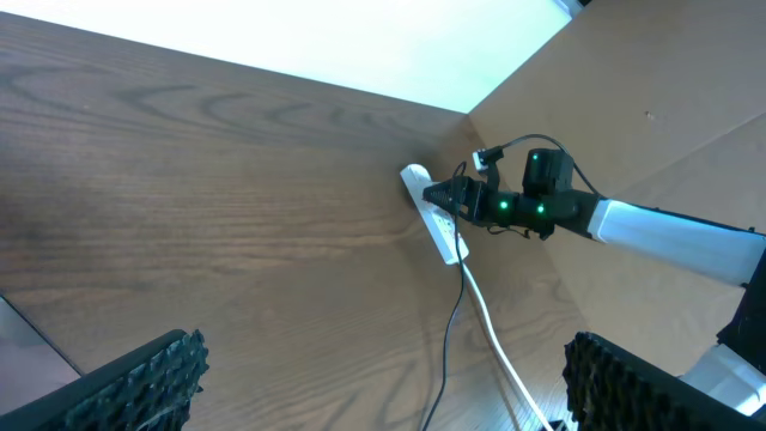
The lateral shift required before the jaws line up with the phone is 0.274 m left.
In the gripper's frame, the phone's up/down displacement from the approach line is 0.171 m down.
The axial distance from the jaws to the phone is 0.148 m.
